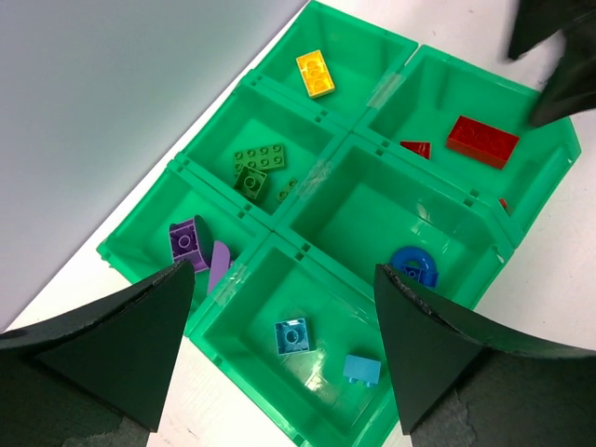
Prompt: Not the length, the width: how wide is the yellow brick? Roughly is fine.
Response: 3cm

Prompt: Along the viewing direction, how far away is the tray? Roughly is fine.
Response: 40cm

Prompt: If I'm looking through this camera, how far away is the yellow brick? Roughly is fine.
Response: 45cm

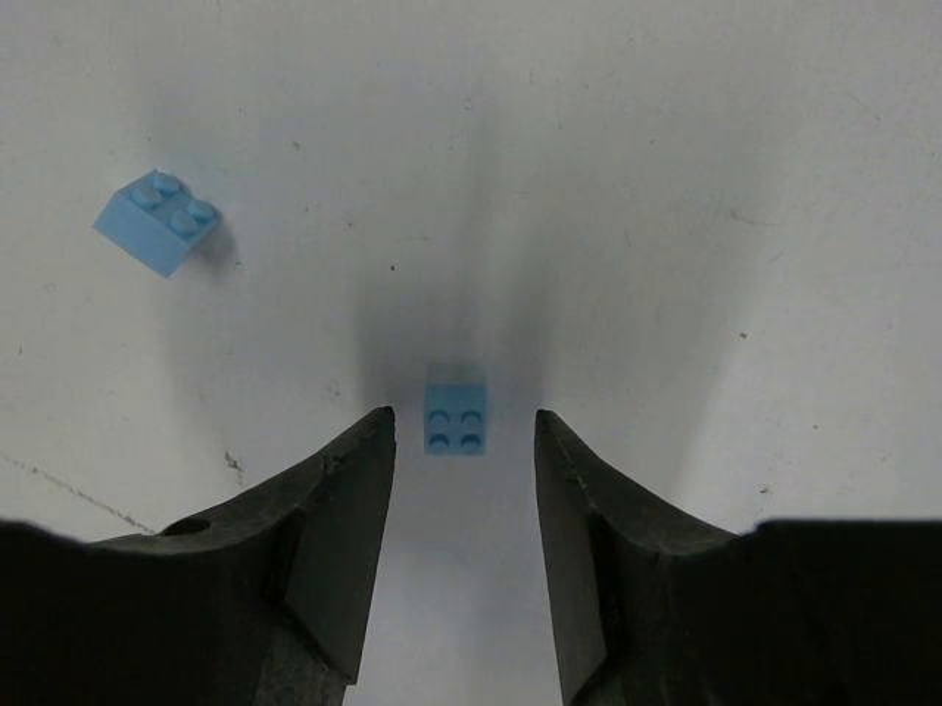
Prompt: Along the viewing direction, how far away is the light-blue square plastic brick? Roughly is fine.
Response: 15cm

